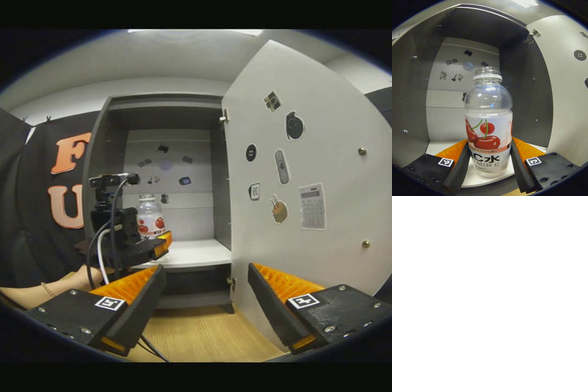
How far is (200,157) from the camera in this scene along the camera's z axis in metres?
0.85

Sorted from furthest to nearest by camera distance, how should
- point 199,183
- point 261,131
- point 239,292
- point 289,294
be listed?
1. point 199,183
2. point 239,292
3. point 261,131
4. point 289,294

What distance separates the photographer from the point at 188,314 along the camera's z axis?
491mm

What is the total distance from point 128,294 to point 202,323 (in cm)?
55.8

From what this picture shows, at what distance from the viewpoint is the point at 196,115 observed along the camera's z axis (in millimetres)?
647

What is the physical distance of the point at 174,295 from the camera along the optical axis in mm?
546

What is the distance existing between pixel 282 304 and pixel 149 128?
90.8 cm

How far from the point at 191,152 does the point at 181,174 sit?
0.14 metres

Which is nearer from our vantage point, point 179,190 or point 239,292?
point 239,292

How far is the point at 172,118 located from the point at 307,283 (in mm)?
767

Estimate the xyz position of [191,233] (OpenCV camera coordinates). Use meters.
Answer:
(-0.023, 0.203, 0.814)

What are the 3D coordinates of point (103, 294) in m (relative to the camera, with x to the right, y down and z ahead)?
(-0.059, 0.069, 0.080)

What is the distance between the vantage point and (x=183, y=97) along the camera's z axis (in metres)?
0.56

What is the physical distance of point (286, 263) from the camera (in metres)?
0.22

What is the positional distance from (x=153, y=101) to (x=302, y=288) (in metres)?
0.69

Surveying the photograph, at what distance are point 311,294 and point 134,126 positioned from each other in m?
0.88

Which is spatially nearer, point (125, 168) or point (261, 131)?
point (261, 131)

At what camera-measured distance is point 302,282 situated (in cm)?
8.6

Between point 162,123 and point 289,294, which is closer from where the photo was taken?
point 289,294

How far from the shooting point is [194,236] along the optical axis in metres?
0.81

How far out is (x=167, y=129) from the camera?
834mm

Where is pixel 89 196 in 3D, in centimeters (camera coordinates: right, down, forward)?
(-29.8, 0.1, 42.0)

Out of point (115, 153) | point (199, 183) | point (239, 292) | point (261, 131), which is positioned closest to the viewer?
point (261, 131)
